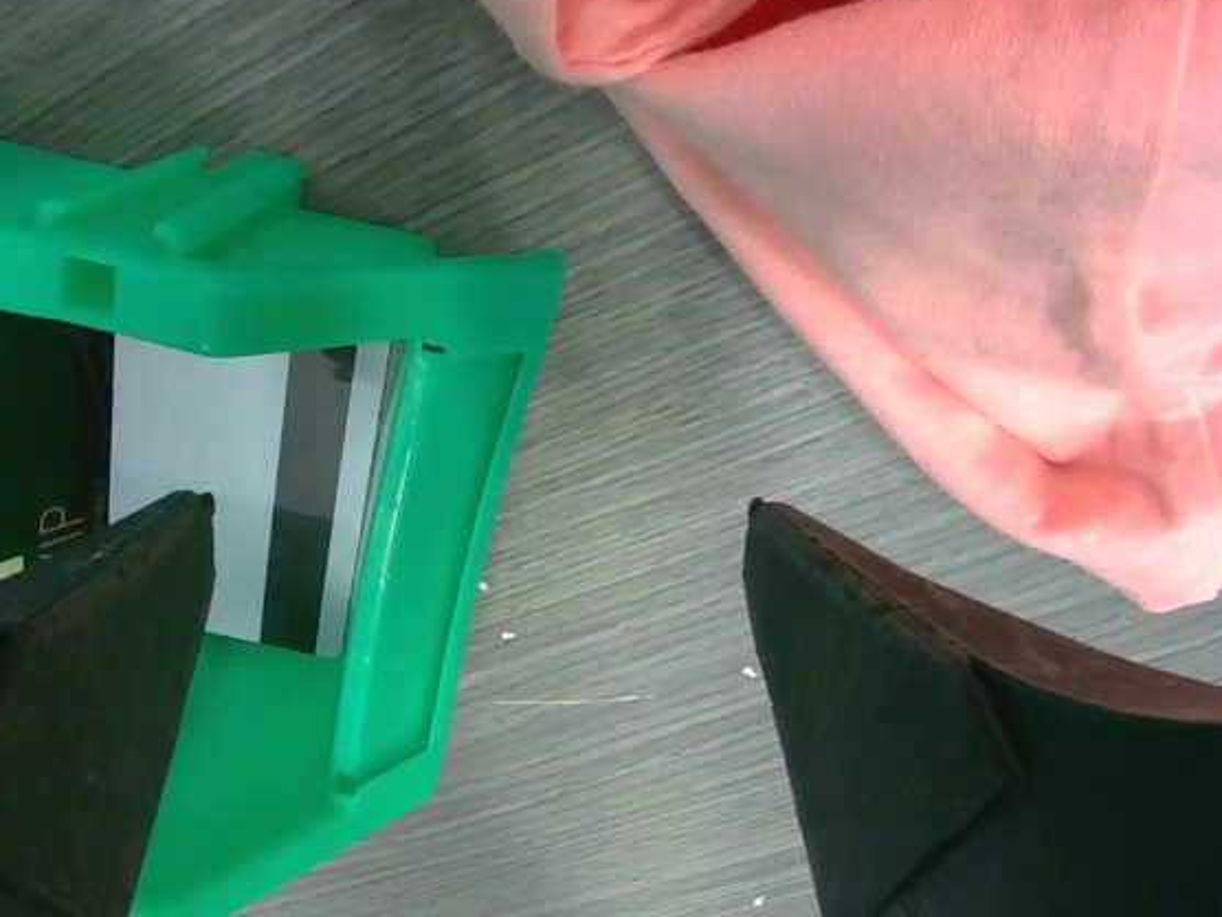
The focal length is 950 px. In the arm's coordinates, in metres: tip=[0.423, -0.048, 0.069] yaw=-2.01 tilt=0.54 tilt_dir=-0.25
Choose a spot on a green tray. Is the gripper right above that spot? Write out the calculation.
Green tray: at (152, 267)
Going straight down, the gripper lands at: (490, 457)
Offset right in the picture ≈ -0.033 m
Offset up in the picture ≈ 0.045 m
Picture right, in the arm's axes = (cos(yaw), sin(yaw)) = (cos(-2.01), sin(-2.01)) = (-0.425, -0.905)
Picture up, in the arm's axes = (-sin(yaw), cos(yaw)) = (0.905, -0.425)
Move = offset right * picture right + offset up * picture up = -0.033 * (-0.425, -0.905) + 0.045 * (0.905, -0.425) = (0.055, 0.011) m
Goal = tip + move = (0.423, -0.048) + (0.055, 0.011) = (0.478, -0.037) m
Length of the move = sqrt(0.055^2 + 0.011^2) = 0.056 m
Lined up (within 0.02 m)? 0.056 >= 0.02, so no
